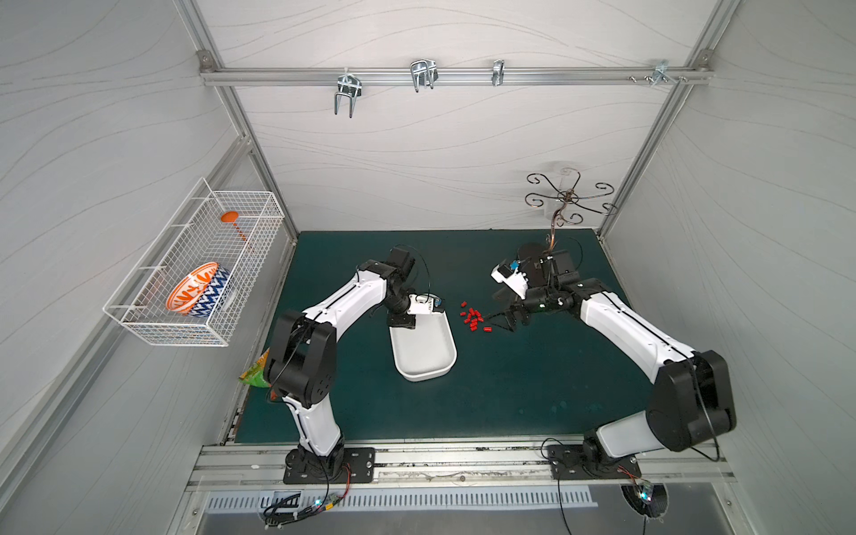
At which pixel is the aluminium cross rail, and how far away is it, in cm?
(209, 75), 77.9 cm
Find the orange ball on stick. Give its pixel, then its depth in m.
(229, 217), 0.813 m
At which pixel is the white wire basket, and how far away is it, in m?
(193, 286), 0.662 m
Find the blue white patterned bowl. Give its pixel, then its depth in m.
(213, 298), 0.597 m
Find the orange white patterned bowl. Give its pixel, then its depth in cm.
(198, 295), 58.4 cm
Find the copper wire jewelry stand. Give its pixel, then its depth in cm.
(568, 200), 88.3 cm
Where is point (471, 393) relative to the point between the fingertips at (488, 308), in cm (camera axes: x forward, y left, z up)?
4.2, 3.8, -23.0
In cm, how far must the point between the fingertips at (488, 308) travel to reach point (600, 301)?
28.6
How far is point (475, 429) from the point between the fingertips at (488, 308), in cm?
29.7
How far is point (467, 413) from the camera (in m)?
0.83
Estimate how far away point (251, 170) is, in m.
1.00
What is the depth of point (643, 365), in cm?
49.9
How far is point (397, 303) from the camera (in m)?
0.77
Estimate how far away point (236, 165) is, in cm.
86.4
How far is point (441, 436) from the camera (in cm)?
80.0
